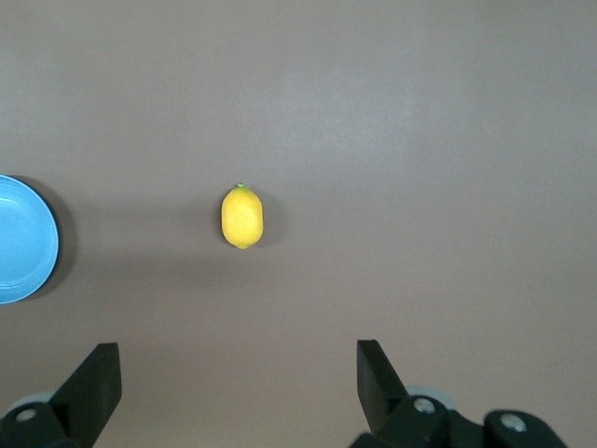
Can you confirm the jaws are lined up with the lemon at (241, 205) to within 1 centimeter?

no

